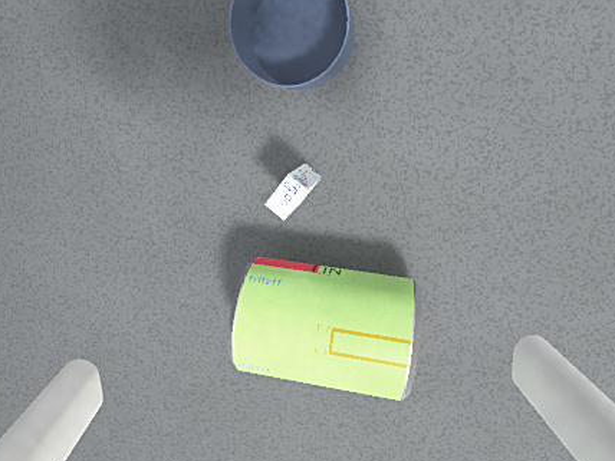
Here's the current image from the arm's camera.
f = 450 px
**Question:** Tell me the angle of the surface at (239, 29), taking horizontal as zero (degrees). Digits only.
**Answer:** 89

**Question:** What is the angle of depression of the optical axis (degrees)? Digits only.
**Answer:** 71

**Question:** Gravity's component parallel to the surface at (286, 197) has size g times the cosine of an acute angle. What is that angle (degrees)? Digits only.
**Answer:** 90

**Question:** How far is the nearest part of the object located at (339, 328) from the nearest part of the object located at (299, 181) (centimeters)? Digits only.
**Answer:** 3

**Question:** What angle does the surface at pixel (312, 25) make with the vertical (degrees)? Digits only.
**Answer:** 90

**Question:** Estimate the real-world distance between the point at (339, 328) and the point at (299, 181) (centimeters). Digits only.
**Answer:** 9

